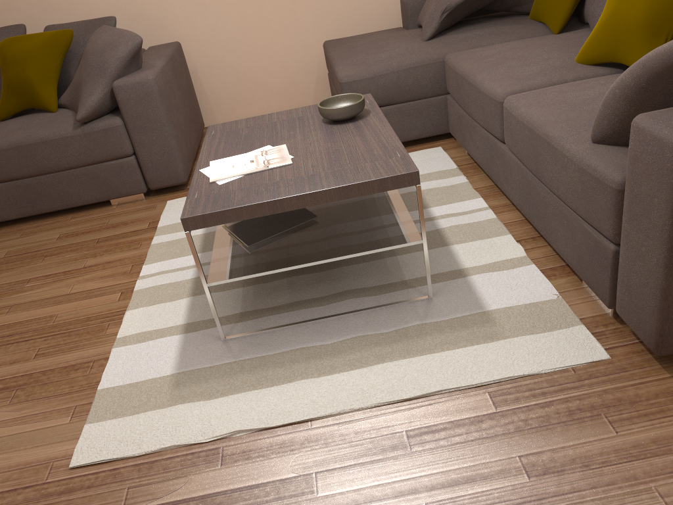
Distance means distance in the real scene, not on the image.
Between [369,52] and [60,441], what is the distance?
113 inches

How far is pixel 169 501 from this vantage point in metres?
1.70

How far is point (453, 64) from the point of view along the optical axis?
334 centimetres

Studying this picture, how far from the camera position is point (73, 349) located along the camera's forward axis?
2.46 m

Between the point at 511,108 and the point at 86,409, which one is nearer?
the point at 86,409

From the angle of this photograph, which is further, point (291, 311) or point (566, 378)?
point (291, 311)

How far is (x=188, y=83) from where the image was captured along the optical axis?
177 inches

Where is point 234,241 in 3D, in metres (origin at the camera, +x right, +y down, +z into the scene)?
(-0.43, -0.05, 2.46)

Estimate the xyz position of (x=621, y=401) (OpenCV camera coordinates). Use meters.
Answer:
(0.85, 0.44, 1.73)

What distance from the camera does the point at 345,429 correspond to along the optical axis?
5.97 ft

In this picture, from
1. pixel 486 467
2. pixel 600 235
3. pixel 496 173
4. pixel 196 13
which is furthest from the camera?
pixel 196 13

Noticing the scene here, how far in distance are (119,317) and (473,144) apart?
6.76 feet

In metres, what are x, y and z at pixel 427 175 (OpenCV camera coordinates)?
(0.52, -0.44, 3.36)

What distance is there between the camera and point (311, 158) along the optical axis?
2338 mm

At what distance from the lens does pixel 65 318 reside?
8.82ft

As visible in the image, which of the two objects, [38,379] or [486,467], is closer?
[486,467]

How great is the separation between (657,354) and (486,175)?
5.41 ft

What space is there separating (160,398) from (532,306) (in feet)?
4.61

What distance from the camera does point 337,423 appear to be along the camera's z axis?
1848 mm

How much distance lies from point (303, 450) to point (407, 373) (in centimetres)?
44

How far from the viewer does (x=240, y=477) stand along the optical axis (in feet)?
5.68

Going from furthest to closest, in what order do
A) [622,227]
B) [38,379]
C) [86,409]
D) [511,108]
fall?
[511,108] > [38,379] > [86,409] > [622,227]

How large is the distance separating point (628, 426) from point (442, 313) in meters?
0.76
